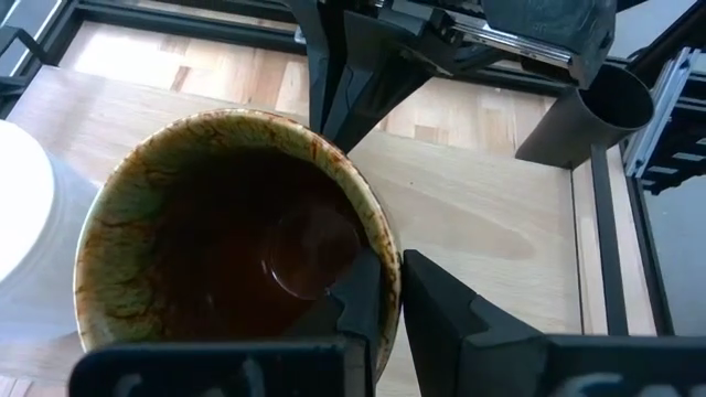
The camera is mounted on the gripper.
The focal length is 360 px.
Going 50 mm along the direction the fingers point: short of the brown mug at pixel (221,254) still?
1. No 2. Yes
1
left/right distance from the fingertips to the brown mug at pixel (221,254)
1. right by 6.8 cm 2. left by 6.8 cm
2
